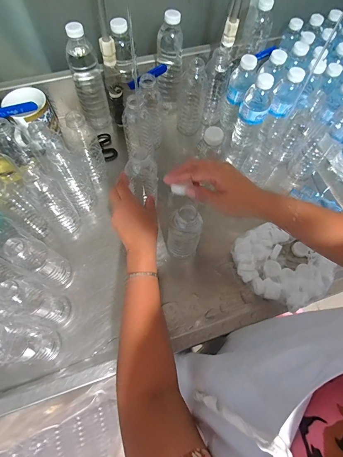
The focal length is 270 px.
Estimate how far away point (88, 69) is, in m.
0.559
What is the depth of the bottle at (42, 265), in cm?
44.6
